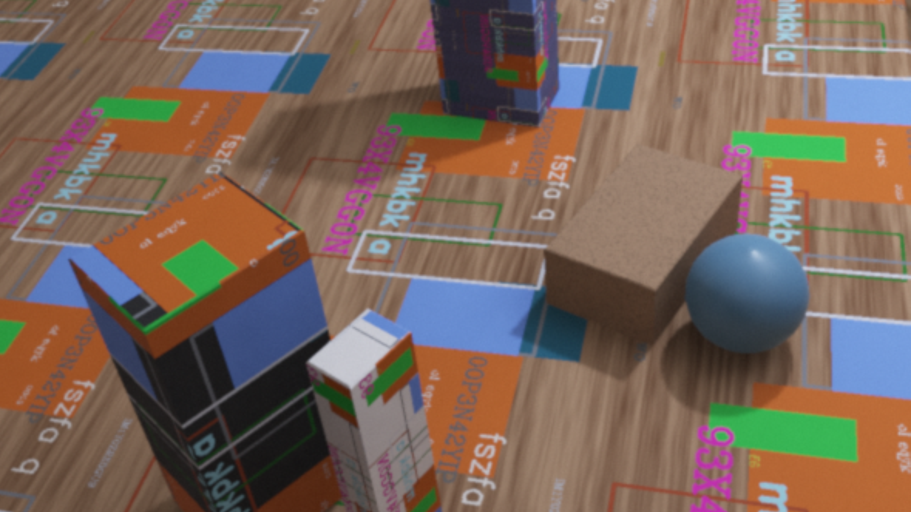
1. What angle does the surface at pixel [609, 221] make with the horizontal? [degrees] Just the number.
0
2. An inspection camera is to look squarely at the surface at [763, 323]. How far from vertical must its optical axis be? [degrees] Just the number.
75
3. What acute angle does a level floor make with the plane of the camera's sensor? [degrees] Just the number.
48
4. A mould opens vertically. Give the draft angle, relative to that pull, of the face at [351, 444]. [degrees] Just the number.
0
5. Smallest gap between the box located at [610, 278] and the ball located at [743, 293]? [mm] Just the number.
5
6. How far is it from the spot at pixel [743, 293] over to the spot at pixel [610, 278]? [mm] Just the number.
64
